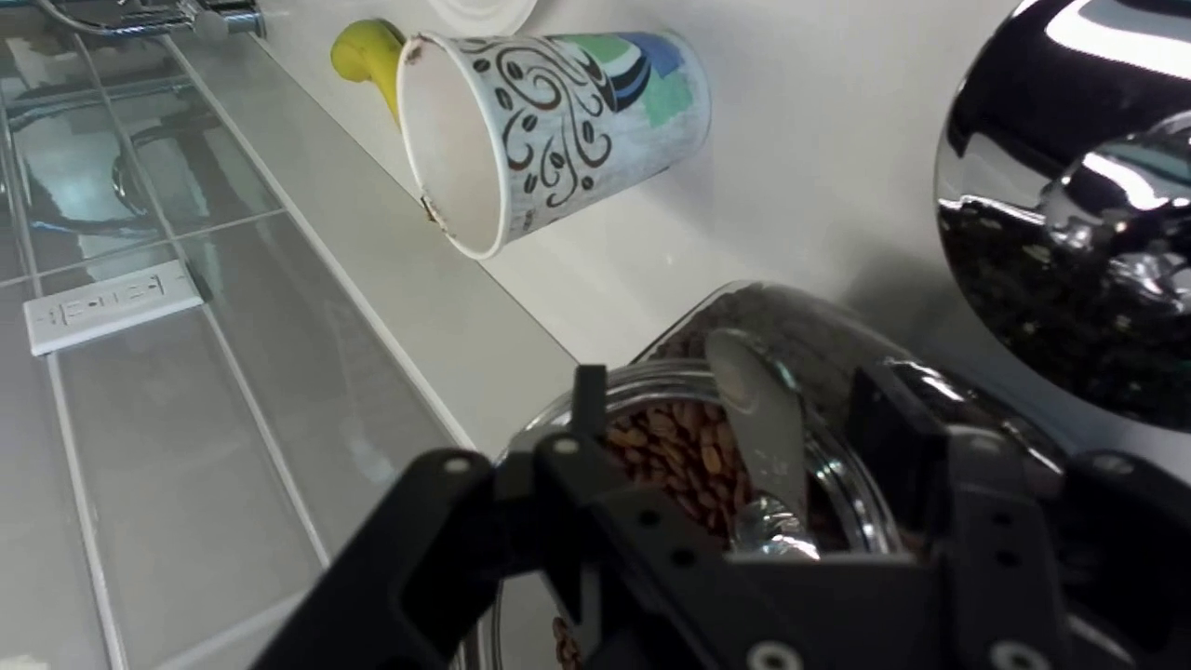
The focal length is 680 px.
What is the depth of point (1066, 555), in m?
0.115
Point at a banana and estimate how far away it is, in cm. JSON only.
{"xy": [366, 49], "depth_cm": 53.6}
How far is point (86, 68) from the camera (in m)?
0.888
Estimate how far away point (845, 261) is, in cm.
27.1
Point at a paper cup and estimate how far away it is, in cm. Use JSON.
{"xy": [547, 119], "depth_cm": 24.3}
